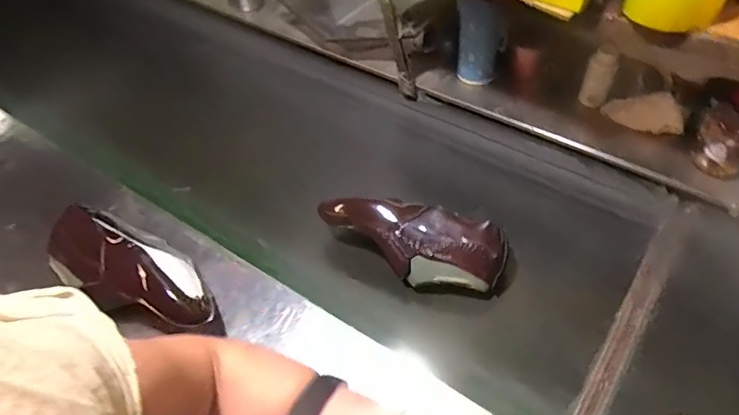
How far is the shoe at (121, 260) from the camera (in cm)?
60.8
